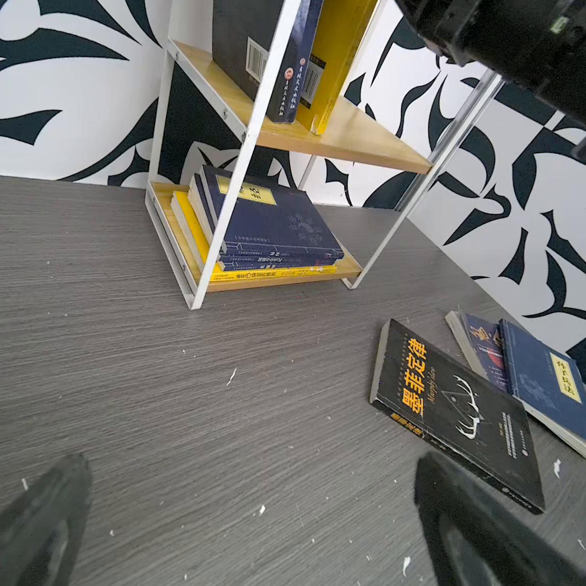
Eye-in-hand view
Question: If the camera-carrying gripper advances 7 in, do the fingertips stop short of the point even with the yellow book @ 330,81?
Answer: Yes

Question: Is the yellow book @ 330,81 positioned on the left of my jaws?
Answer: No

Question: From the black book @ 428,391, is the gripper toward the right or left edge of the image?
Answer: Left

Question: Gripper should back off from the yellow book @ 330,81. Down or up in the image?
Answer: Down

Question: Assuming the yellow book @ 330,81 stays put, should the black book @ 428,391 be carried down or up in the picture to reach it?
Answer: Up

